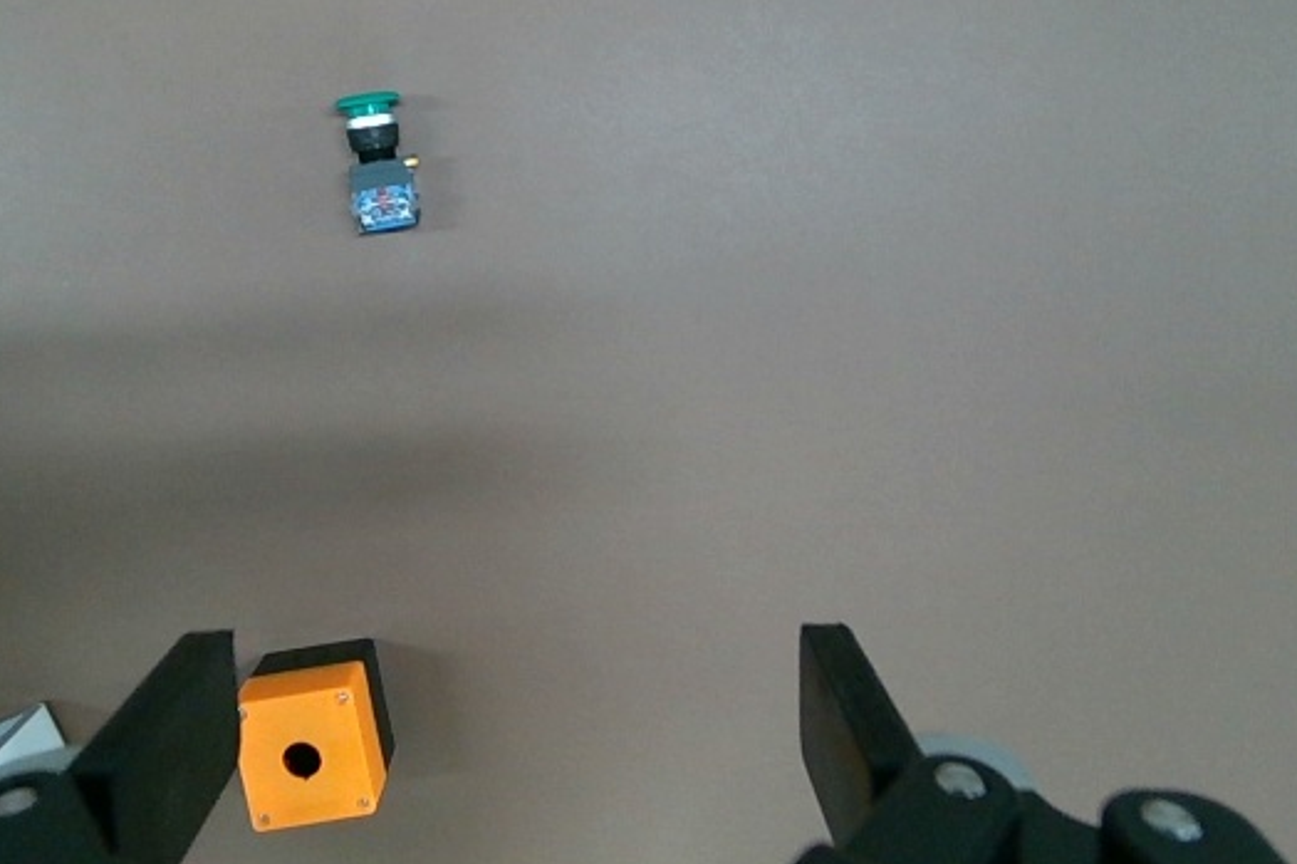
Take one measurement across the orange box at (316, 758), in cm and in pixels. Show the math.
Physical span ≈ 9.9 cm
Edge pixels: (299, 649), (326, 820)
Span in pixels = sqrt((326 - 299)^2 + (820 - 649)^2) = 173 px
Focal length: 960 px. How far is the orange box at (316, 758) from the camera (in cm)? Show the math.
Distance = focal length * physical span / span in pixels = 960 * 9.9 / 173 = 54.9 cm
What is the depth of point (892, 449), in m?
0.588
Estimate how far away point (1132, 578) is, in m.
0.598
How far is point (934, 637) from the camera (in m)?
0.602
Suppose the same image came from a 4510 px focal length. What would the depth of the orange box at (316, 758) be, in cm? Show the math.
Distance = focal length * physical span / span in pixels = 4510 * 9.9 / 173 = 258.1 cm
